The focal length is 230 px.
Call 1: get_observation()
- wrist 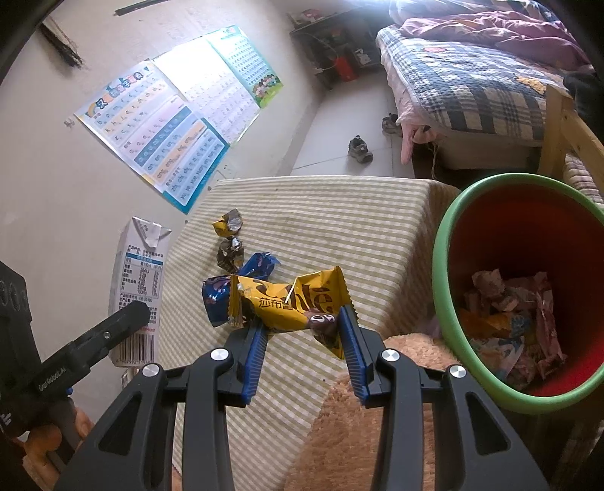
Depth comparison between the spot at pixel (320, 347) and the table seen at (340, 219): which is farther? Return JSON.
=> {"result": "table seen at (340, 219)"}
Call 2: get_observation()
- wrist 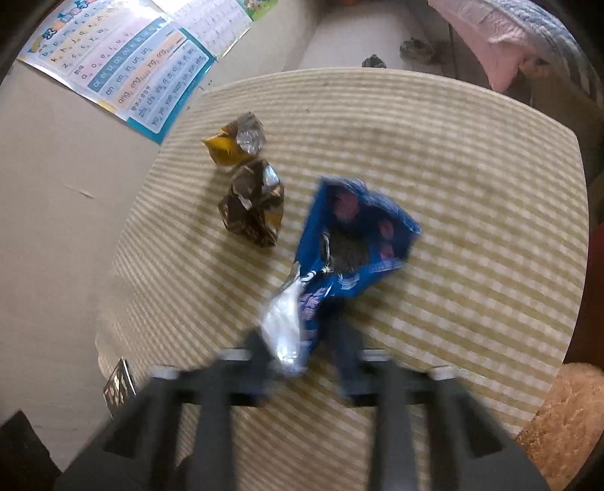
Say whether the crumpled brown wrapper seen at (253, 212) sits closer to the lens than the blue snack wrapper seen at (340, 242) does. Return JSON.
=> {"result": false}
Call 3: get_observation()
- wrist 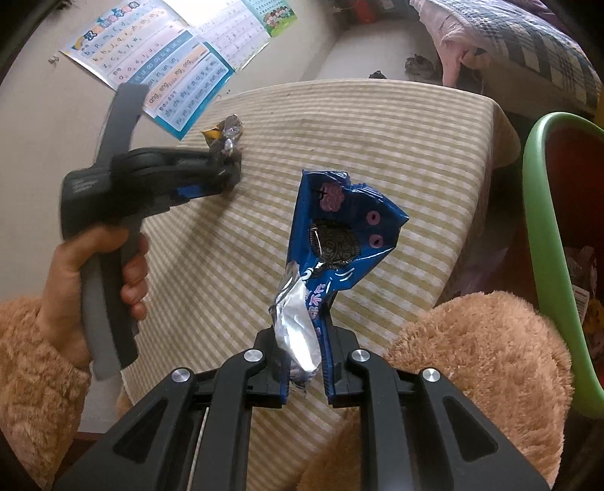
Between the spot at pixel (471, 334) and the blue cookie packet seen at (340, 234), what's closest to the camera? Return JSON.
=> {"result": "spot at pixel (471, 334)"}
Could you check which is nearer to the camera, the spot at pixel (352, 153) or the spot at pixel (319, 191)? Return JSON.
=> {"result": "spot at pixel (319, 191)"}
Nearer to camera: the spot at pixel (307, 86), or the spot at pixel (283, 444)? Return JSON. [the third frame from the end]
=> {"result": "spot at pixel (283, 444)"}
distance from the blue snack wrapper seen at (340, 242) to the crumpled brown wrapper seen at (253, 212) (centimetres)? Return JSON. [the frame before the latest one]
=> {"result_cm": 6.2}
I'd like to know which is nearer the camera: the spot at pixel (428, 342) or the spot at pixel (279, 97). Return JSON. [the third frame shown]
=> {"result": "spot at pixel (428, 342)"}
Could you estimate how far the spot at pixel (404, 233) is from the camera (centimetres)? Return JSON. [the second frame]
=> {"result_cm": 11.0}
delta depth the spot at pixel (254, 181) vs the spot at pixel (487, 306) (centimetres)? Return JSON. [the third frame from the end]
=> {"result_cm": 22.2}
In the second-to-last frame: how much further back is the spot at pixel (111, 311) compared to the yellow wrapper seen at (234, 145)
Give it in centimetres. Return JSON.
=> {"result_cm": 9.1}
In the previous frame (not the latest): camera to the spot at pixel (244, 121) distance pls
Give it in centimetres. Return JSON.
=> {"result_cm": 18.8}
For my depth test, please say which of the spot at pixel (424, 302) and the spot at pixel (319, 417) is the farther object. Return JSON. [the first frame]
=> {"result": "spot at pixel (424, 302)"}
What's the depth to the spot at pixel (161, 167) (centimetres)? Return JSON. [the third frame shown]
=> {"result_cm": 12.2}
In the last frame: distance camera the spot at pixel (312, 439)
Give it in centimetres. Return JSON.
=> {"result_cm": 11.9}
